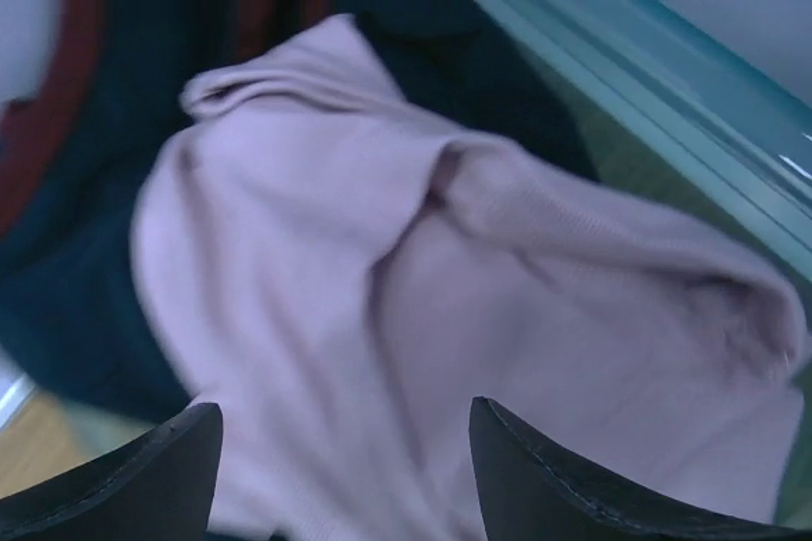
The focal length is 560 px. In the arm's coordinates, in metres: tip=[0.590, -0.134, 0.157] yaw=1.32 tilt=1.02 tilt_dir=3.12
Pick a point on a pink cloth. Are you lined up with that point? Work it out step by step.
Pink cloth: at (358, 264)
Going straight down, the gripper lands at: (407, 410)
Offset right in the picture ≈ -0.015 m
Offset up in the picture ≈ 0.054 m
Picture right, in the arm's axes = (cos(yaw), sin(yaw)) = (cos(1.32), sin(1.32)) = (0.248, 0.969)
Picture up, in the arm's axes = (-sin(yaw), cos(yaw)) = (-0.969, 0.248)
Move = offset right × picture right + offset up × picture up = -0.015 × (0.248, 0.969) + 0.054 × (-0.969, 0.248) = (-0.056, -0.001) m
Goal = tip + move = (0.590, -0.134) + (-0.056, -0.001) = (0.534, -0.135) m
Distance to move = √((-0.056)² + (-0.001)²) = 0.056 m
Lined up (within 0.02 m)? 0.056 ≥ 0.02, so no
